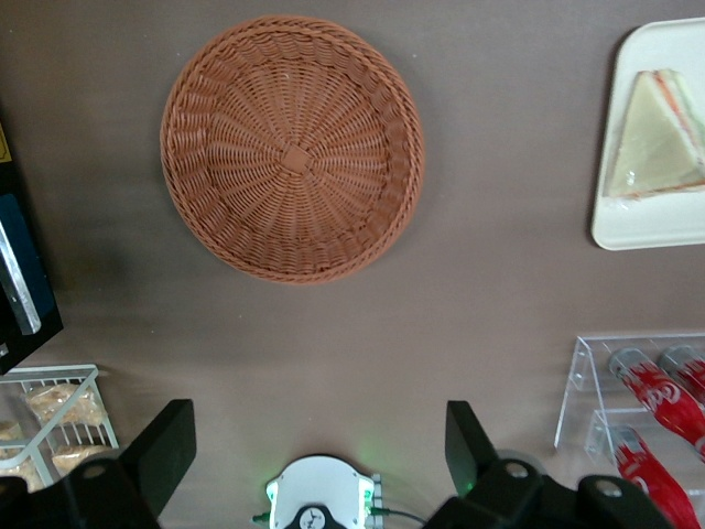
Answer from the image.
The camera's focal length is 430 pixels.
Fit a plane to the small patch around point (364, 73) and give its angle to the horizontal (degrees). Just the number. 66
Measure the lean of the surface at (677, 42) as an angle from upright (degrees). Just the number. 88
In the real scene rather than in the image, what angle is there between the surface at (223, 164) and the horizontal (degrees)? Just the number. 5
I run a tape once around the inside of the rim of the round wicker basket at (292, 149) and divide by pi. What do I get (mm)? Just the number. 274
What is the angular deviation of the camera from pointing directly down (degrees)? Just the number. 23
